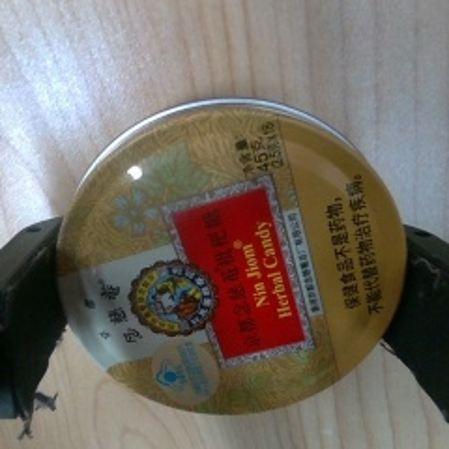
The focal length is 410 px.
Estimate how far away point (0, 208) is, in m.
0.10
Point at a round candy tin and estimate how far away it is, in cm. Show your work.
Position in the image: (232, 238)
Edges: (58, 256), (405, 256)
Span in the image = 405 - 58 = 347 px
Actual span ≈ 6.4 cm
Distance from the camera = focal length × actual span / span in the image = 410 × 6.4 / 347 = 7.6 cm
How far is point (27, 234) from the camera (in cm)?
8.5
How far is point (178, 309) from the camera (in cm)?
7.8
